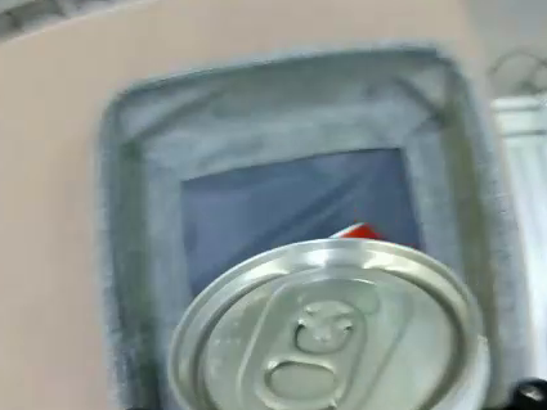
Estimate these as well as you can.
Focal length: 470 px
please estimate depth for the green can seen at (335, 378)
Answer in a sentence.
The estimated depth of the green can seen at (335, 378) from the camera is 9.1 cm.

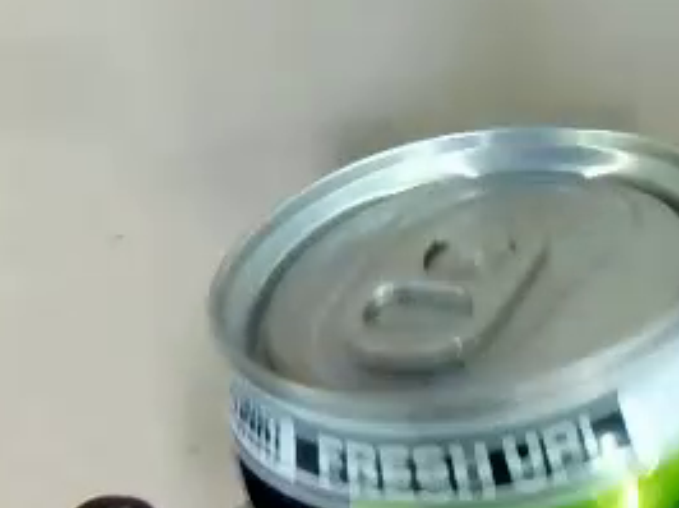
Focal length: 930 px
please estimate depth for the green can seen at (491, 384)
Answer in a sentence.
The estimated depth of the green can seen at (491, 384) from the camera is 9.9 cm.

